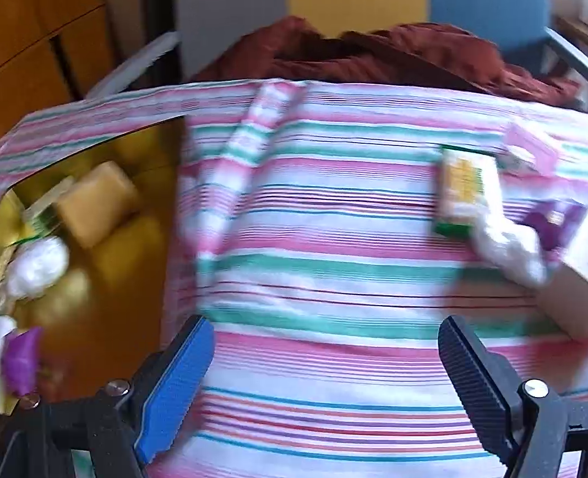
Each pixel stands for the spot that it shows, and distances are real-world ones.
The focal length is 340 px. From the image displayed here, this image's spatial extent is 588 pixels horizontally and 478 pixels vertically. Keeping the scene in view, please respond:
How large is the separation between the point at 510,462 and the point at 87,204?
335mm

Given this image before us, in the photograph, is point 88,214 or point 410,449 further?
point 88,214

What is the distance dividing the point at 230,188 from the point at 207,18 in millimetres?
919

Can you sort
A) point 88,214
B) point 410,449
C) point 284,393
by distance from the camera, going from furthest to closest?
point 88,214
point 284,393
point 410,449

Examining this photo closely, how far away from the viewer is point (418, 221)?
0.791 ft

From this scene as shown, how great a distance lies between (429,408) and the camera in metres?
0.16

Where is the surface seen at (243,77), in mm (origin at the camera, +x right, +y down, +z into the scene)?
(-88, -264, 514)

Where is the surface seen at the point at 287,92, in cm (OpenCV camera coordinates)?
(-1.1, -18.9, 41.2)

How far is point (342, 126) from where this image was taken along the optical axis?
13.20 inches

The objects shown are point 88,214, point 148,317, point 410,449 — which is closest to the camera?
point 410,449

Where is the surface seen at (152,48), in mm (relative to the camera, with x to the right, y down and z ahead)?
(-389, -498, 746)

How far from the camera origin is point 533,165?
262 millimetres

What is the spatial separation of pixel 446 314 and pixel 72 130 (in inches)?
23.88

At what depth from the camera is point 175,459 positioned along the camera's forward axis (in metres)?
0.16

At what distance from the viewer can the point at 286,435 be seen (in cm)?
16.1

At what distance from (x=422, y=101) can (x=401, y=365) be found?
30.6 centimetres

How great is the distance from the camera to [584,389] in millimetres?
136

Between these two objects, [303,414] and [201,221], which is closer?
[303,414]

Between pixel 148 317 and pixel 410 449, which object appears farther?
pixel 148 317

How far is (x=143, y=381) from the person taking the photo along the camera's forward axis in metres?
0.08

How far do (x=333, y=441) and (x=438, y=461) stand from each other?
57 millimetres

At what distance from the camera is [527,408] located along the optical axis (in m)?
0.06

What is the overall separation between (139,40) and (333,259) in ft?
4.29
